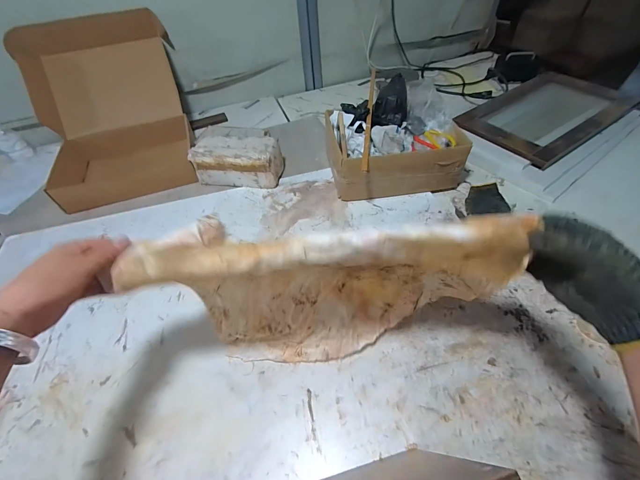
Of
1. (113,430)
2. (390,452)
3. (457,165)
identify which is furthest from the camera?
(457,165)

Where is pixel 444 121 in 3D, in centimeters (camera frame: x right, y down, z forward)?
(31.9, -30.5, 76.4)

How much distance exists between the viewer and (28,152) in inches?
39.73

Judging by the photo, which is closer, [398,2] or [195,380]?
[195,380]

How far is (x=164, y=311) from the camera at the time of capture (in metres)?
0.598

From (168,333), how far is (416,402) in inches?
18.03

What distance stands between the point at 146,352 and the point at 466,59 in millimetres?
1622

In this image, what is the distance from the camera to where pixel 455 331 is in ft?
1.737

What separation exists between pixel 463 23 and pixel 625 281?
1445mm

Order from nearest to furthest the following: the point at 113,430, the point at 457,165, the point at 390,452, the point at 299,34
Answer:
the point at 390,452
the point at 113,430
the point at 457,165
the point at 299,34

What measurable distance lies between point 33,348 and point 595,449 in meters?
0.664

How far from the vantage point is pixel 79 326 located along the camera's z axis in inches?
23.05

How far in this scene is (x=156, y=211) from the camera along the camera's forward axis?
2.618 ft

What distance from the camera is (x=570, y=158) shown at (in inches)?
31.96

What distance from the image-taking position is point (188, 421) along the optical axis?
0.466 meters

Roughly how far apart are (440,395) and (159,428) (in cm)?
44.0

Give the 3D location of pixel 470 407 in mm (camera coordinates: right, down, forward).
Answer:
(229, 254, 452)

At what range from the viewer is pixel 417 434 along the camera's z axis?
43.4 centimetres

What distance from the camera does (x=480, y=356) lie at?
0.500 meters

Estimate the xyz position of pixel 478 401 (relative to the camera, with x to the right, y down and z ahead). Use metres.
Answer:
(0.243, 0.247, 0.457)

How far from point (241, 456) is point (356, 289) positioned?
298 mm

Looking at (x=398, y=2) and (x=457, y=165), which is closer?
(x=457, y=165)

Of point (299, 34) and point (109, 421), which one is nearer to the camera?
point (109, 421)
